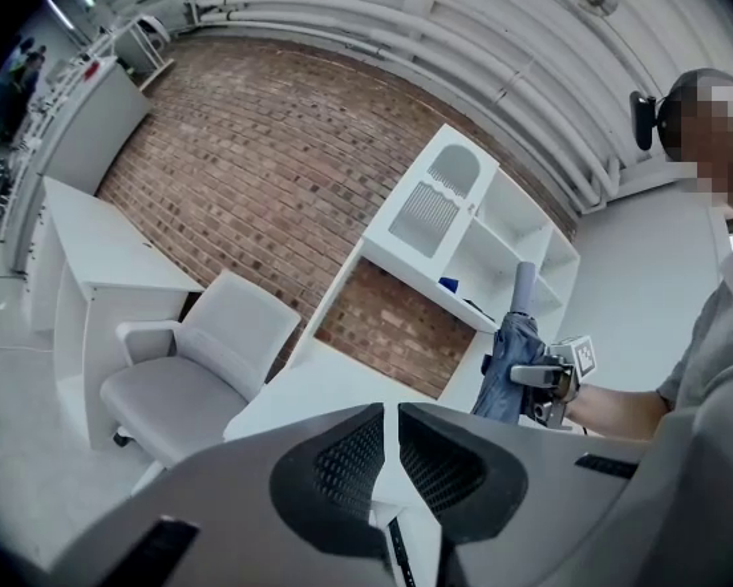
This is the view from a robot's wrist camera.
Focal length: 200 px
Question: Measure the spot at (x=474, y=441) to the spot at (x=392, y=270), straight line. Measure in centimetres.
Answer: Estimated: 79.6 cm.

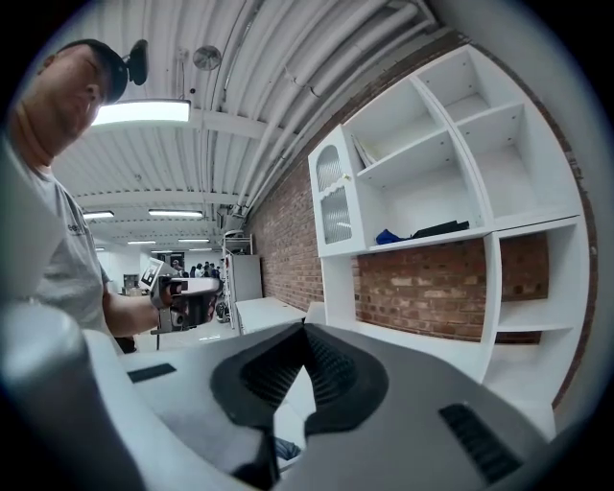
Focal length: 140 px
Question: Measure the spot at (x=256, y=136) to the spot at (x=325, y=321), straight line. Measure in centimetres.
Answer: Estimated: 200.7 cm.

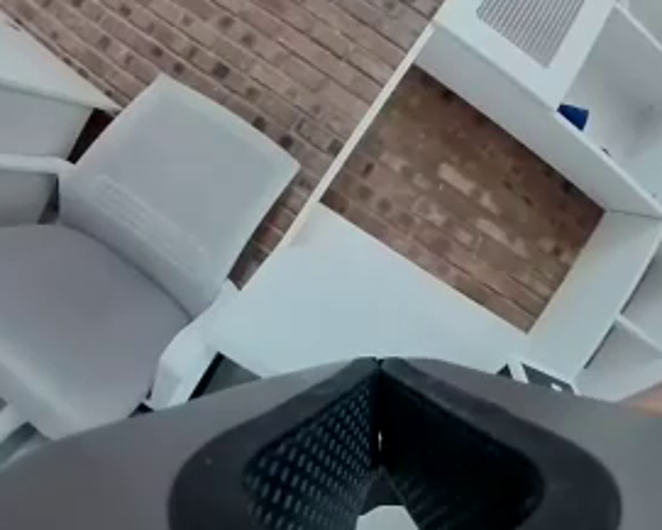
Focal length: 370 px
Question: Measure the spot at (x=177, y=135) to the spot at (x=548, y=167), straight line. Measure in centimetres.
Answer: Estimated: 99.8 cm.

